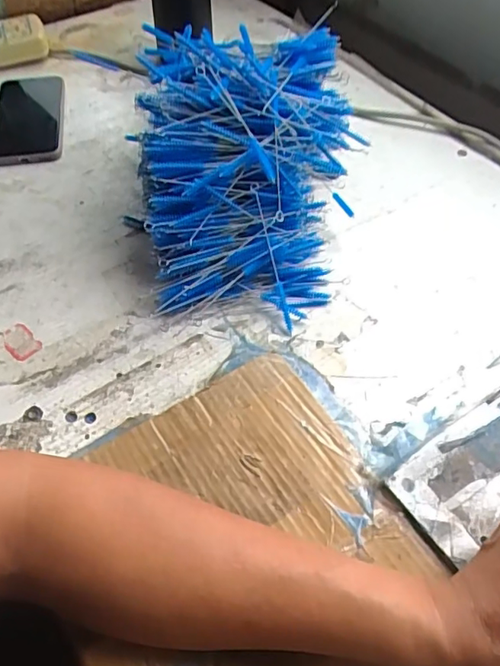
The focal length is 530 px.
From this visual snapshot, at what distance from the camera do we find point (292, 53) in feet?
1.63

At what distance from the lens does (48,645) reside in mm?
404

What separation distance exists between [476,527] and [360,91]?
22.65 inches

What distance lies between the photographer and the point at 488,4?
0.77m

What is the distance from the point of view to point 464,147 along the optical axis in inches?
24.65

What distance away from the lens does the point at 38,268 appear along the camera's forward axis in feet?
1.62

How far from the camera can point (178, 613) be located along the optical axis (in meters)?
0.27

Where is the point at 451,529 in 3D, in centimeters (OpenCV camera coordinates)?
(13.0, 12.7, 34.4)

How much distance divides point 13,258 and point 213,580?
36.0 cm

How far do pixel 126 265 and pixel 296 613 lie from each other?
33.6cm

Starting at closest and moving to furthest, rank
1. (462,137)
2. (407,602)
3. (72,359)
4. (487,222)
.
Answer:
1. (407,602)
2. (72,359)
3. (487,222)
4. (462,137)

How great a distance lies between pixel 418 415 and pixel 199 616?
21.8 cm

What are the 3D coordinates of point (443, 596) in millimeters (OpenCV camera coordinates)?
(100, 137, 275)

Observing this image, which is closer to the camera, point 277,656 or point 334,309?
point 277,656

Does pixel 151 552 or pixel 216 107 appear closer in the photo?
pixel 151 552

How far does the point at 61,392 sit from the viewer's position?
41.4 centimetres

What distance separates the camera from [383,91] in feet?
2.28

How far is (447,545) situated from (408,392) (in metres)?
0.12

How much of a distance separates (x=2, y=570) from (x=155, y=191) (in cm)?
30.5

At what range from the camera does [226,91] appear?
441 millimetres

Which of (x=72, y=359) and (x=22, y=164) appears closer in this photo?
(x=72, y=359)

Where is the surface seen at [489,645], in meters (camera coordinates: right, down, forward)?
(0.114, 0.149, 0.253)

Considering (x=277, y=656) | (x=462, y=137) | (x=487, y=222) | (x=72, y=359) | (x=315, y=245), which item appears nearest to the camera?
(x=277, y=656)
